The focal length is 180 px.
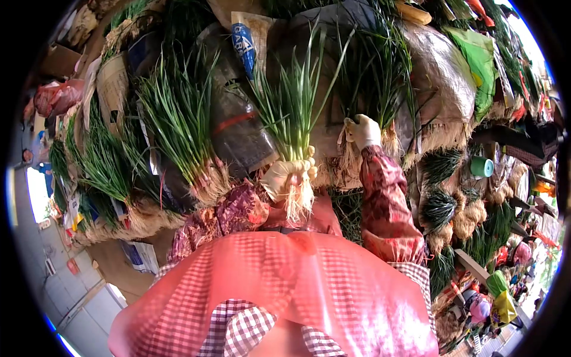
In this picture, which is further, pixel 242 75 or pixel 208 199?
pixel 208 199

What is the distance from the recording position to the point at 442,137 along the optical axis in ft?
1.586

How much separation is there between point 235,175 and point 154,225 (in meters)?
0.700

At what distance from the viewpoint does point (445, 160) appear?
113.3 cm

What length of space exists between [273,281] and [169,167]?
544mm

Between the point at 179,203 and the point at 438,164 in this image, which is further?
the point at 438,164

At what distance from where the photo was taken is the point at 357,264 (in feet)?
0.719

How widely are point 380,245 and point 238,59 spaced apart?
0.611 metres

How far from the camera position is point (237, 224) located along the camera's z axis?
339 millimetres

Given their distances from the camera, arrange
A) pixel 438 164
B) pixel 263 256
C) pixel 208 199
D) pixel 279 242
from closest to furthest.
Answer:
pixel 263 256 → pixel 279 242 → pixel 208 199 → pixel 438 164

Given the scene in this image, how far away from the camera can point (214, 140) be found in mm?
511

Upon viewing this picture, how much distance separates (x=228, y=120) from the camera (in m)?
0.488

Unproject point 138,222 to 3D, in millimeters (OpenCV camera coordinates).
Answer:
(-746, 218, 636)

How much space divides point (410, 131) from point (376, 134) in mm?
164

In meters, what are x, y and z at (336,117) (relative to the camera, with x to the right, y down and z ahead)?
(0.131, -0.174, 0.502)

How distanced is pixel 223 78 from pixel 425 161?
4.922 feet

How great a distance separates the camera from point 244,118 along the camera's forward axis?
482 mm

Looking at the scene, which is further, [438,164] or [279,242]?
[438,164]

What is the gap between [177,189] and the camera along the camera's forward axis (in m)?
0.531

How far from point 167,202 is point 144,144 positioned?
0.238 meters

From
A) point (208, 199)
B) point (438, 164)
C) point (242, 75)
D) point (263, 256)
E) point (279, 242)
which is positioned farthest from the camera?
point (438, 164)

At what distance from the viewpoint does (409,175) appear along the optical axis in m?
1.278

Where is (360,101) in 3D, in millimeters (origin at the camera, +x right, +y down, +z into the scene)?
(199, -221, 472)
